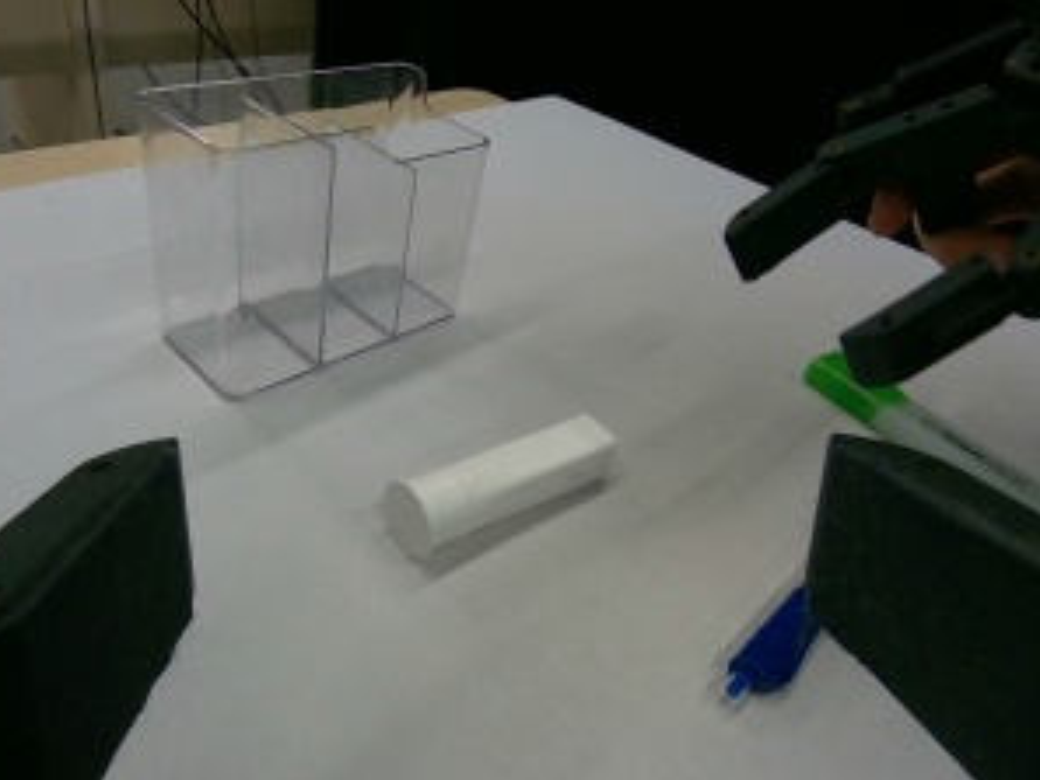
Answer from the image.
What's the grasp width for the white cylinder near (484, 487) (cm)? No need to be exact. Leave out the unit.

2

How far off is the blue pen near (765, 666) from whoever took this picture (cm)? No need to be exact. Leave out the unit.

23

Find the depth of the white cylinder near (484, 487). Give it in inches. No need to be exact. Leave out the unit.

10

